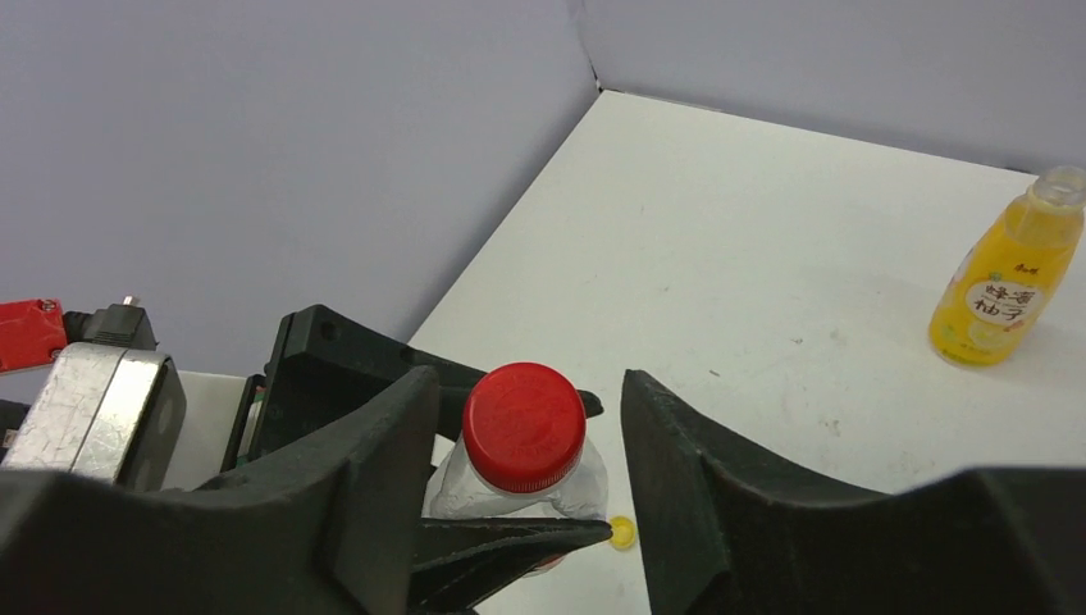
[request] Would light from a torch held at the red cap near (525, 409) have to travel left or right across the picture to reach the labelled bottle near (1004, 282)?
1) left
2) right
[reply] 2
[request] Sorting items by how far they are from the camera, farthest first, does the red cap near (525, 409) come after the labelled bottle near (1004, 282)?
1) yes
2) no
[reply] 1
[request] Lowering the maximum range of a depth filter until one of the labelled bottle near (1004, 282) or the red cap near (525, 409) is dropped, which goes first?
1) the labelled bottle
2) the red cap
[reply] 1
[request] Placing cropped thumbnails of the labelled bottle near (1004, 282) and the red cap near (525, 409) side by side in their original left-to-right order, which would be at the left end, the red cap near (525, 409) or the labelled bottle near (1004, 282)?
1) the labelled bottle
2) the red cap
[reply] 2
